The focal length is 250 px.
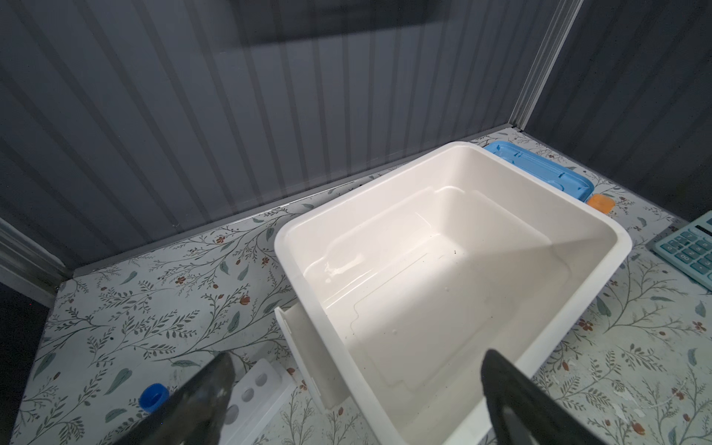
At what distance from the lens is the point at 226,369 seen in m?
0.090

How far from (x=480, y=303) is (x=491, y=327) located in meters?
0.036

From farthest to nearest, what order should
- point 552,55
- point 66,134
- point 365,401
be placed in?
point 552,55, point 66,134, point 365,401

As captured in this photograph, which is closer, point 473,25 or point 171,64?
point 171,64

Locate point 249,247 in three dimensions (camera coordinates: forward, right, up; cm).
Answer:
(47.6, -20.5, -4.6)

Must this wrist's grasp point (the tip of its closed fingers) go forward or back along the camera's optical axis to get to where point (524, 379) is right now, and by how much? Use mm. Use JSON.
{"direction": "back", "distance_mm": 17}

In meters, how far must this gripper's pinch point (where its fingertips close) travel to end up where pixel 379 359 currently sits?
0.280

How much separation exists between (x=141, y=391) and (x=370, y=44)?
62.2 centimetres

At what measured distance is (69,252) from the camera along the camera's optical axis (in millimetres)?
454

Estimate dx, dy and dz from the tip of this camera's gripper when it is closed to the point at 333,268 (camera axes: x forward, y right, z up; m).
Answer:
(0.261, -0.033, -0.011)

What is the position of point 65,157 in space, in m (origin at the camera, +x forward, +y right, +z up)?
(0.370, -0.434, 0.091)

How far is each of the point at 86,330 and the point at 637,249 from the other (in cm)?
94.1

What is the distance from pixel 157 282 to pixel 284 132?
1.112 ft

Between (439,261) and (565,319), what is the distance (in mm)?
241

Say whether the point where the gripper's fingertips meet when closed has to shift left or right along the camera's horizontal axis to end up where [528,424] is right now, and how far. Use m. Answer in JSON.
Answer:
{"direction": "right", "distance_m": 0.049}

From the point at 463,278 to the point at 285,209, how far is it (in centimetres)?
37.5

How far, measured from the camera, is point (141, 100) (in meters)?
0.371

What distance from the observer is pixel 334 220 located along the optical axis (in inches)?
12.14

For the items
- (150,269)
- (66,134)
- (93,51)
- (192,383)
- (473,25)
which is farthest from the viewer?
(473,25)

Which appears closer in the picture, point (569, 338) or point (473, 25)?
point (569, 338)

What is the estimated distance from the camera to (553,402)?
69 millimetres

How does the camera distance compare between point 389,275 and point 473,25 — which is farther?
point 473,25

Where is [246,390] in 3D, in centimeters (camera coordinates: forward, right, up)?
(28.4, -12.6, -17.9)

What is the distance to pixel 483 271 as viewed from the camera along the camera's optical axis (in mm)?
431

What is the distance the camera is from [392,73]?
53.0 cm

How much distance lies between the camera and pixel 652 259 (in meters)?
0.448

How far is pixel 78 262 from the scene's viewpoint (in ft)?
1.551
